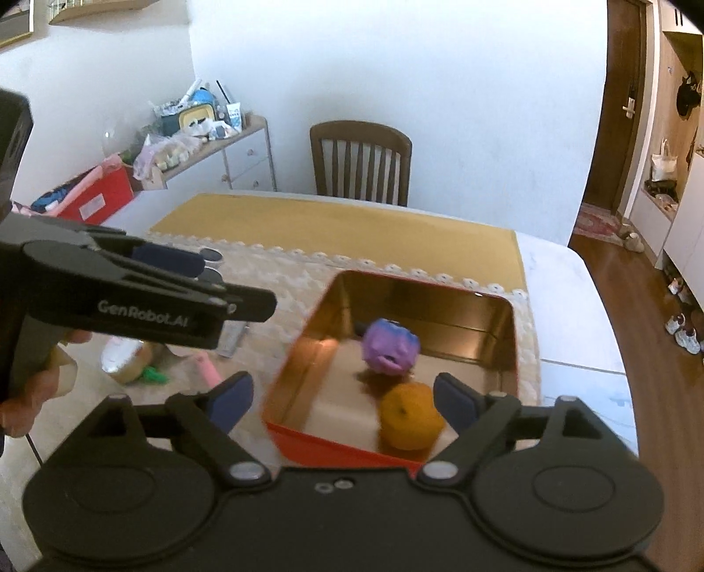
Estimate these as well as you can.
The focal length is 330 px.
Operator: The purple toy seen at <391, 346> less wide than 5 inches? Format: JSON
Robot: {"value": true}
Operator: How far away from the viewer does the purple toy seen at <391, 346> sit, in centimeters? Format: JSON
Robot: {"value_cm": 26.6}
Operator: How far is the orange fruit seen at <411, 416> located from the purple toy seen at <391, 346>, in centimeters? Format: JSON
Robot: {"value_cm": 6.7}
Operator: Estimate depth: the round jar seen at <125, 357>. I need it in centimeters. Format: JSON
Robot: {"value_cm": 28.5}
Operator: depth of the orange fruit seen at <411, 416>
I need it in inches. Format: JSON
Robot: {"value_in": 8.5}
